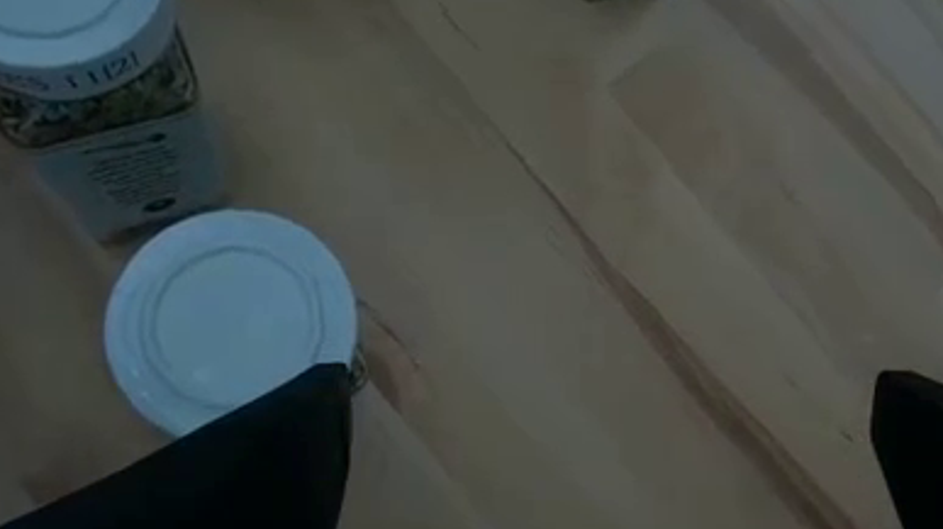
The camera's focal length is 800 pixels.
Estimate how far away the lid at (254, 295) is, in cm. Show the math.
Actual size ≈ 4.3 cm
Edges: (109, 359), (335, 261)
Apparent size = √((335 − 109)² + (359 − 261)²) = 246 px
Depth = focal length × actual size / apparent size = 800 × 4.3 / 246 = 14.0 cm
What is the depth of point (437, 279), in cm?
27.0
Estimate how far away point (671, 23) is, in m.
0.327
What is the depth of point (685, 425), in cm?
28.2
